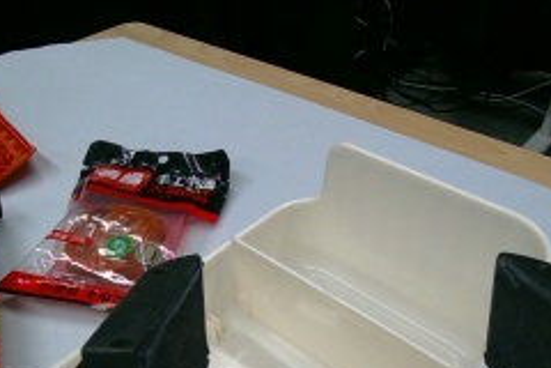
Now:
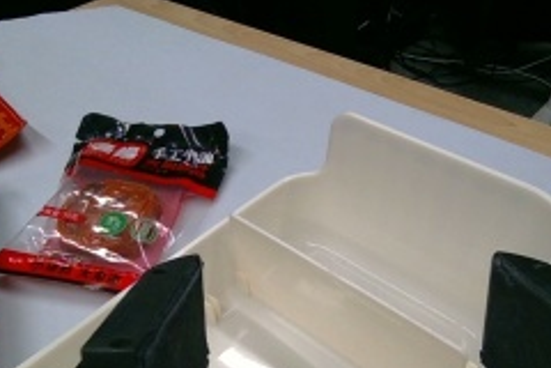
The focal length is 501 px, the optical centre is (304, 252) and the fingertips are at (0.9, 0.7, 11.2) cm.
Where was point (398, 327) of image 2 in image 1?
[391, 345]
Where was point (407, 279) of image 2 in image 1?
[401, 300]
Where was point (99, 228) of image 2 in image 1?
[106, 251]
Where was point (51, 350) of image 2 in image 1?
[59, 367]
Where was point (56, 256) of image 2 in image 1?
[63, 278]
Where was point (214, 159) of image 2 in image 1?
[216, 185]
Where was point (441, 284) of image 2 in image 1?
[433, 304]
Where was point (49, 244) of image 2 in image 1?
[57, 267]
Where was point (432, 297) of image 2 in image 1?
[425, 318]
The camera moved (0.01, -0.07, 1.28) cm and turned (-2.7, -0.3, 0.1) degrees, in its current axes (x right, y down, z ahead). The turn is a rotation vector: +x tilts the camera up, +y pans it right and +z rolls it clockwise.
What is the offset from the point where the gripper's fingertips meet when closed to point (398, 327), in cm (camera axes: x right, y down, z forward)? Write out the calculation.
Match in image 1: (391, 345)
Lens distortion: small
Without the rotation = (391, 345) rotated by (2.7, 0.3, -0.1) degrees = (393, 321)
Disparity in y = 321 − 327 = -6 px, too small to triangulate
Depth ≈ 20.1 cm
Right of the camera = (x − centre x) × depth ÷ focal length = (398 − 304) × 20.1 ÷ 501 = 3.8 cm
Down from the camera = (y − centre y) × depth ÷ focal length = (327 − 252) × 20.1 ÷ 501 = 3.0 cm
From the fingertips = (right, down, depth) − fingertips = (3.8, 3.0, 20.1) − (0.9, 0.7, 11.2) = (2.9, 2.3, 8.9) cm
Would closing now pinch that exact spot? no
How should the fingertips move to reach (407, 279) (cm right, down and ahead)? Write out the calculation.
Match in image 1: (401, 300)
Lens distortion: small
Without the rotation = (401, 300) rotated by (2.7, 0.3, -0.1) degrees = (403, 276)
Disparity in x = 403 − 407 = -4 px, too small to triangulate
Depth ≈ 27.2 cm
Right of the camera = (x − centre x) × depth ÷ focal length = (407 − 304) × 27.2 ÷ 501 = 5.6 cm
Down from the camera = (y − centre y) × depth ÷ focal length = (279 − 252) × 27.2 ÷ 501 = 1.5 cm
From the fingertips = (right, down, depth) − fingertips = (5.6, 1.5, 27.2) − (0.9, 0.7, 11.2) = (4.7, 0.8, 16.0) cm
Would closing now pinch that exact spot? no
